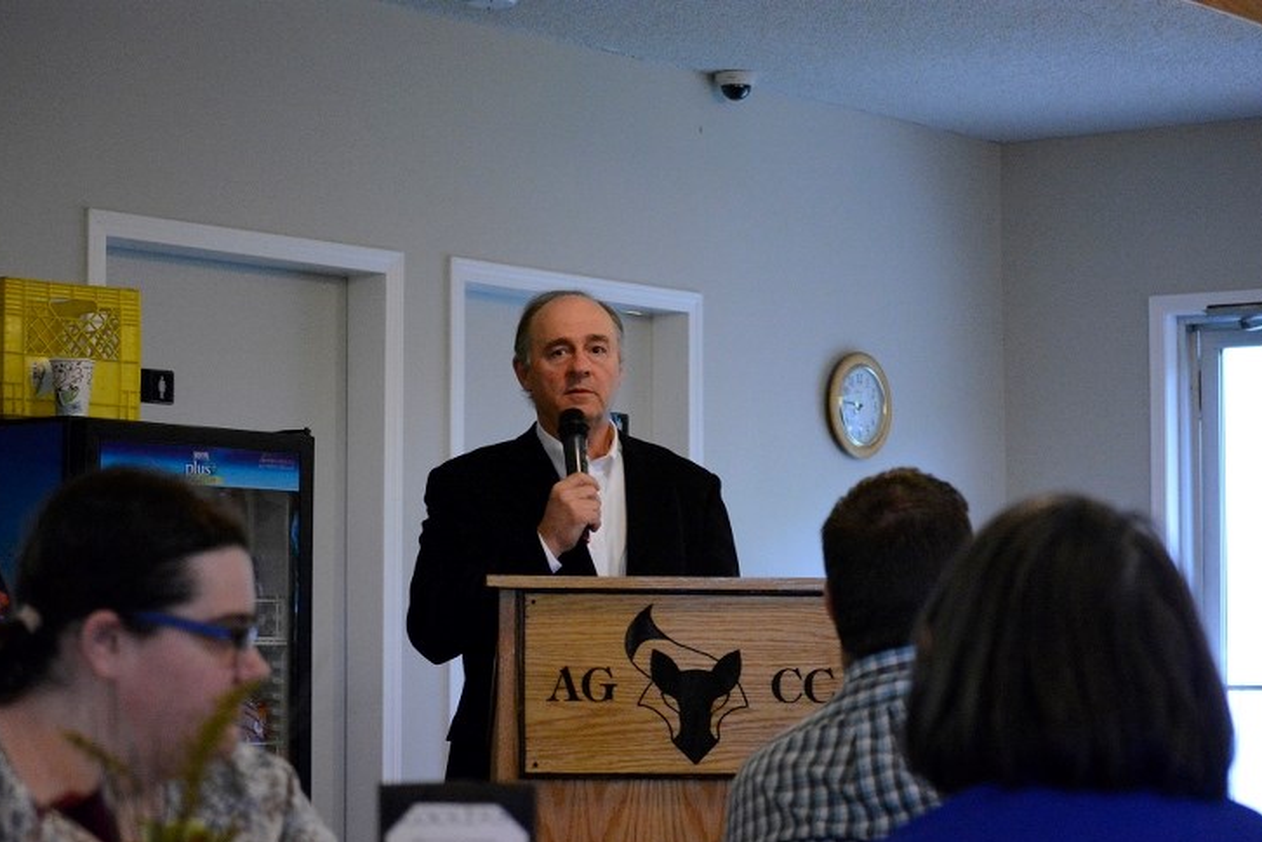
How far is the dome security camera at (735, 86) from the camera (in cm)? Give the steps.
Opposite edges: (712, 85), (754, 85)
True span ≈ 13.5 cm
Span in pixels = 754 − 712 = 42 px
Focal length ≈ 3320 px
Distance from the camera = focal length × true span / span in pixels = 3320 × 13.5 / 42 = 1067.1 cm
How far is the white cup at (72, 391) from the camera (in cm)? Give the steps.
Opposite edges: (72, 358), (72, 416)
True span ≈ 11.8 cm
Span in pixels = 416 − 358 = 58 px
Distance from the camera = focal length × true span / span in pixels = 3320 × 11.8 / 58 = 675.4 cm
